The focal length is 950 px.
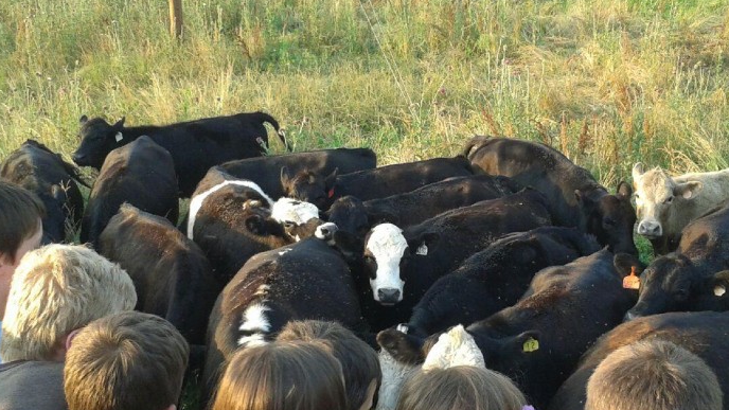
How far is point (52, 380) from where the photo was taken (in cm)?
312

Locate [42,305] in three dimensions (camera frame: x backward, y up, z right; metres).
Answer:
(-3.38, -0.36, -1.13)

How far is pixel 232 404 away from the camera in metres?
2.74

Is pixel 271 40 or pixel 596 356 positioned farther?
pixel 271 40

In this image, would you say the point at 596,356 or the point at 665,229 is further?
the point at 665,229

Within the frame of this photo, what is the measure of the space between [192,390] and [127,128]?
4.21 metres

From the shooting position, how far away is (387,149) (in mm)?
9740

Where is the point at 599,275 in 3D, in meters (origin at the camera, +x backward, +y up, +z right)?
(-5.74, -0.44, 1.44)

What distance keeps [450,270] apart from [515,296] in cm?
66

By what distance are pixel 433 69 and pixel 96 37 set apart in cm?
479

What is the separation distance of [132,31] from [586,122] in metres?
6.88

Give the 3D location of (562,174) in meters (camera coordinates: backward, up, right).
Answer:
(-8.21, 0.27, 1.73)

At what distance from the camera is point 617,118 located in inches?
382

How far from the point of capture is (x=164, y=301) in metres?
6.09

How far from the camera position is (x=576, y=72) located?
1156 centimetres

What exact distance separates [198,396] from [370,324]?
1.57 m

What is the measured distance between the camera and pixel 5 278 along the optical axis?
3.93 metres

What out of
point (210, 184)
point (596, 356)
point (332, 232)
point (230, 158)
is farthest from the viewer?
point (230, 158)

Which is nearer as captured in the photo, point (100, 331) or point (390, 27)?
point (100, 331)

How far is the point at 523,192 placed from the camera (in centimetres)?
723

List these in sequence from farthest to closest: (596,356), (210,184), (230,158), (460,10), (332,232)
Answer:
(460,10) → (230,158) → (210,184) → (332,232) → (596,356)

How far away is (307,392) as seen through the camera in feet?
8.89

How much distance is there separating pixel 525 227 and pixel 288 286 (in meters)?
2.15
